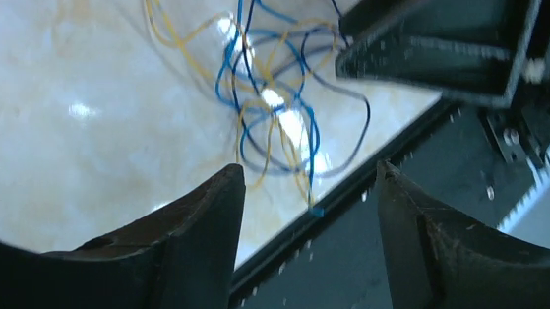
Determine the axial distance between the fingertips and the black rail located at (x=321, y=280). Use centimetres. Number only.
0.7
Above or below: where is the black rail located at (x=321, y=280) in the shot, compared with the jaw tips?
below
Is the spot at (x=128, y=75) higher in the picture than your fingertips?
yes
